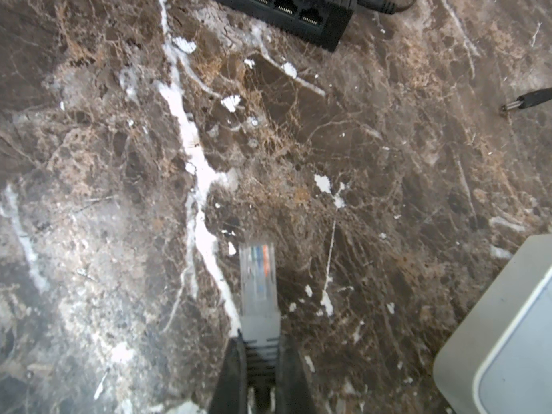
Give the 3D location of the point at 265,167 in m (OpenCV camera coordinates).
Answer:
(-0.006, -0.019, 0.138)

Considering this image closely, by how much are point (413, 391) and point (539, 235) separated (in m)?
0.11

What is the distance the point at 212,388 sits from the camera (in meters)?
0.12

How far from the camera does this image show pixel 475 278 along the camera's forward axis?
153 mm

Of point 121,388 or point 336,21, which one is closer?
point 121,388

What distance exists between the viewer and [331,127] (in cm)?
15.1

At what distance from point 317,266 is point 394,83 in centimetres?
11.4

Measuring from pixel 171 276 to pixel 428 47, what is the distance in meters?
0.20

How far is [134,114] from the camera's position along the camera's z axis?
129mm

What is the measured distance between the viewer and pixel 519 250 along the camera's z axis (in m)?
0.16

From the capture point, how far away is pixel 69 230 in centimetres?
11.4

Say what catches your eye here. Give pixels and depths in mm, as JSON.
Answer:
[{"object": "plug", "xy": [257, 280], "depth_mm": 94}]

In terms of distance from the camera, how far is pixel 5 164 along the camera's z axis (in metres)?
0.11

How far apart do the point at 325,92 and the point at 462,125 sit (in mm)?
89

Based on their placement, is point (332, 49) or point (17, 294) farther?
point (332, 49)

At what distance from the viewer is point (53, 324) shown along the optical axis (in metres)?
0.11

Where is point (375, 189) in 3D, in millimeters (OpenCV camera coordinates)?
(54, -9, 150)
